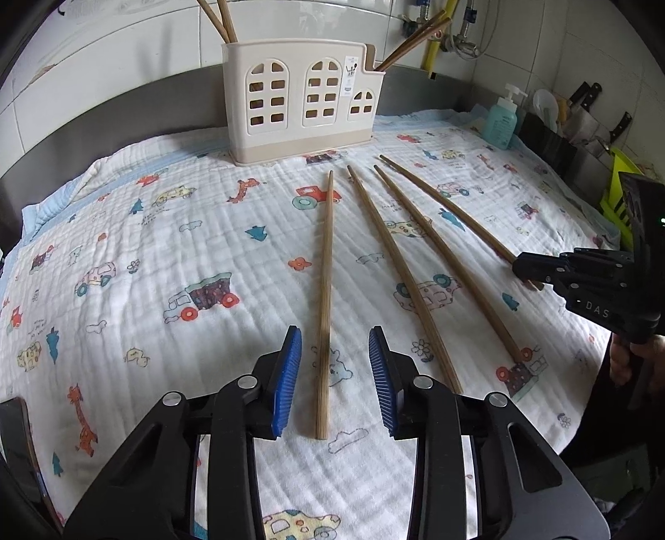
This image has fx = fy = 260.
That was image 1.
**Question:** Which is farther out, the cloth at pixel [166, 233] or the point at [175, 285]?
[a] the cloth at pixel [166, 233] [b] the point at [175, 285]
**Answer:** [a]

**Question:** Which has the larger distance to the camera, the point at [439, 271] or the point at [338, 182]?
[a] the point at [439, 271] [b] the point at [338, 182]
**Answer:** [b]

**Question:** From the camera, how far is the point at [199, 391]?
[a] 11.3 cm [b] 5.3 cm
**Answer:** [a]

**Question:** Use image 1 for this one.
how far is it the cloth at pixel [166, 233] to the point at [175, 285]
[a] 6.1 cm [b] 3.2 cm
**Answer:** [a]

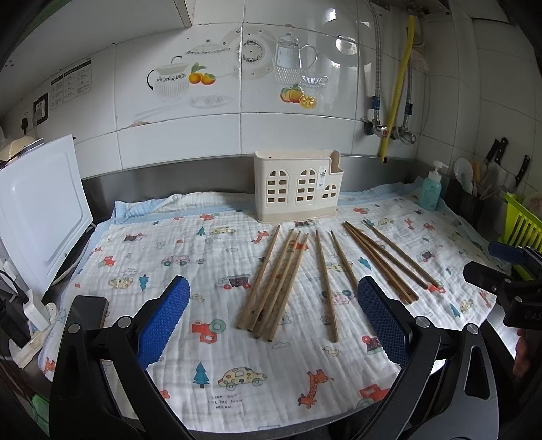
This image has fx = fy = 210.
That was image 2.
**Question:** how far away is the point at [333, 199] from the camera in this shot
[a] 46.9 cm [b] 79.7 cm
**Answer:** [a]

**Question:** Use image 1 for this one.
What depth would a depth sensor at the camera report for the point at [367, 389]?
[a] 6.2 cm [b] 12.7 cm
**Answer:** [b]

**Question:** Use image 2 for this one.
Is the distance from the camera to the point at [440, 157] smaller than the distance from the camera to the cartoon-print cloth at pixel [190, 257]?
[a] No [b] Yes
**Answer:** [a]

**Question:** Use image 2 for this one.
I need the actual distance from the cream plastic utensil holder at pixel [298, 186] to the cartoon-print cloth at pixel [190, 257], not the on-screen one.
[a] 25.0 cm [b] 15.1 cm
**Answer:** [a]

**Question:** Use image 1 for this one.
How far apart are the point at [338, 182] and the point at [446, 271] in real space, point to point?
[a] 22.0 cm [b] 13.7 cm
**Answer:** [b]

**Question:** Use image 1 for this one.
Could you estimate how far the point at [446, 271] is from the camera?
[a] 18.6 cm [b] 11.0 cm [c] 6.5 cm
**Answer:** [a]

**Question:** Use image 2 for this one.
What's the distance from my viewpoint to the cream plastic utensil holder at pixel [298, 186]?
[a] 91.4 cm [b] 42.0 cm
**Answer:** [b]

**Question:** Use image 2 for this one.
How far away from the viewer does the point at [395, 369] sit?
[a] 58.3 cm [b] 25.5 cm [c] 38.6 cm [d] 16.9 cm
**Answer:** [d]

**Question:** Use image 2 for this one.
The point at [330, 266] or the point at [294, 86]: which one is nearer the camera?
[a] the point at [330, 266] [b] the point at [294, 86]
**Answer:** [a]

